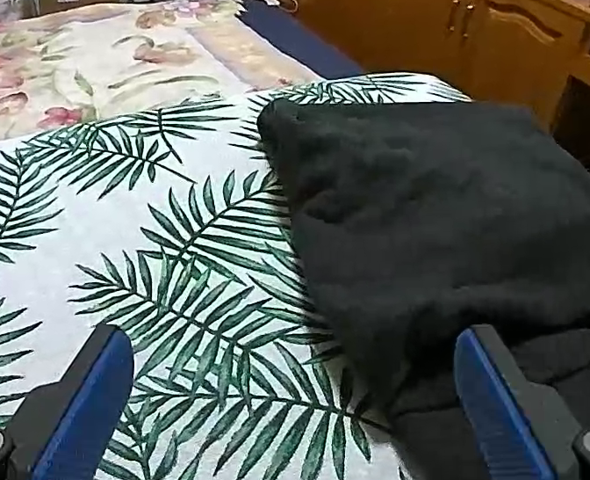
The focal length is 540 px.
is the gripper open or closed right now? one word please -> open
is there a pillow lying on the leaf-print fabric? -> no, there's no pillow on it
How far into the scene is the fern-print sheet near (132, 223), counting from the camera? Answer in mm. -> 288
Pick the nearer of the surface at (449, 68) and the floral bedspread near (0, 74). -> floral bedspread near (0, 74)
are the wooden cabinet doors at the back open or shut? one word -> shut
